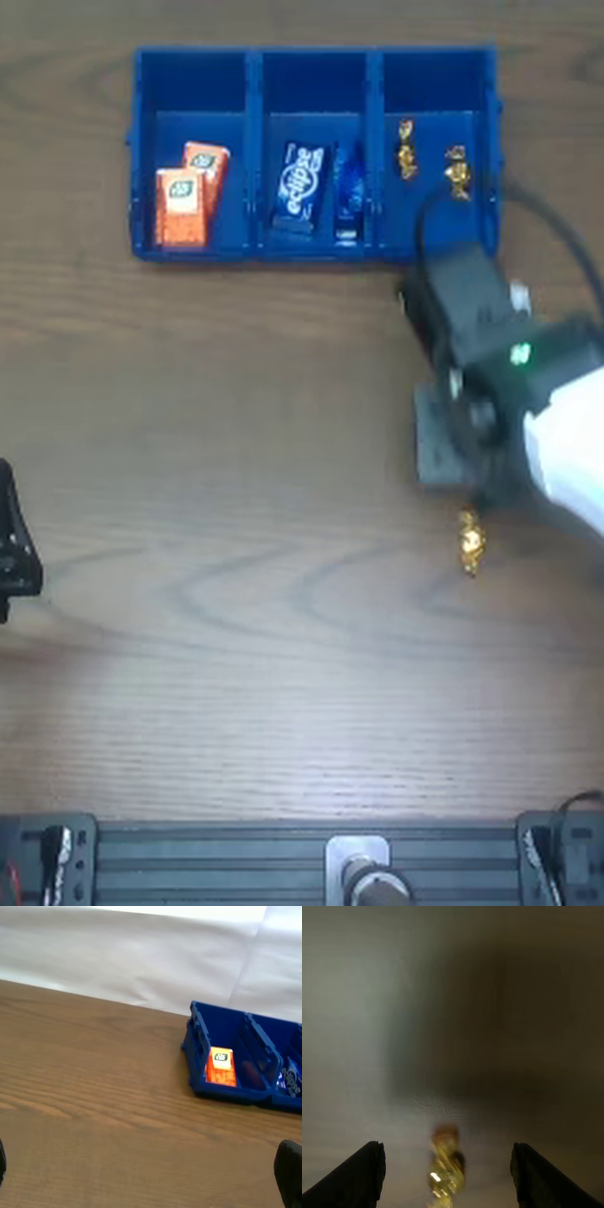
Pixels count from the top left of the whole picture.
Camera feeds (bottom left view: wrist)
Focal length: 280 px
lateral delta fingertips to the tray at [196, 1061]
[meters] It comes to 0.071 meters to the right.
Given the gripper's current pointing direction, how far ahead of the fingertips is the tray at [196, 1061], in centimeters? About 28.7 centimeters.
